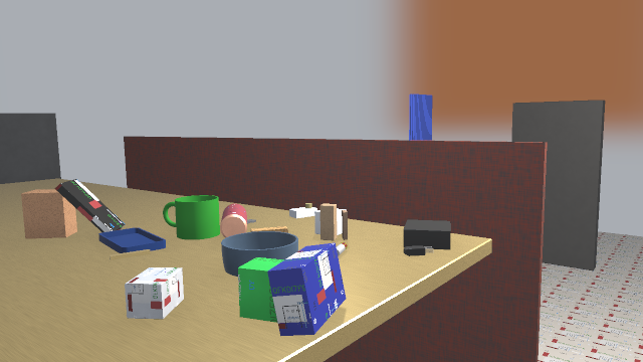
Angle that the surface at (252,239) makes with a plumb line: 2°
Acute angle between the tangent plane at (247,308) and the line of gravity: 0°
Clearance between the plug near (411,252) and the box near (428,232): 1 in
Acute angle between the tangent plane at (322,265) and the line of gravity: 11°
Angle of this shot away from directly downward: 83°
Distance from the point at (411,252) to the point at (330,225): 7 in
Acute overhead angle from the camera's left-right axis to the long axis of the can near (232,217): 81°
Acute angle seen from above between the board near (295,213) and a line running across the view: 34°
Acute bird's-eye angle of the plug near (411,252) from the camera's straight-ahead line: 83°
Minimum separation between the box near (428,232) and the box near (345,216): 4 in
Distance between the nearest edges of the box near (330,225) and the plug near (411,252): 6 in
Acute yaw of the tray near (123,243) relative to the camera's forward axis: 40°
